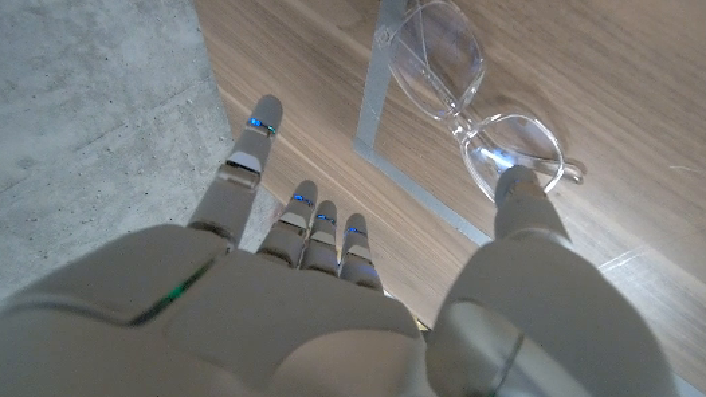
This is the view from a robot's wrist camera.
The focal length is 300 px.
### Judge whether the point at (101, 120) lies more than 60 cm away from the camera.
No.

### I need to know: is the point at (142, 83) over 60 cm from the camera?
No.

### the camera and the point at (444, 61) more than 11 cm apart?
Yes.

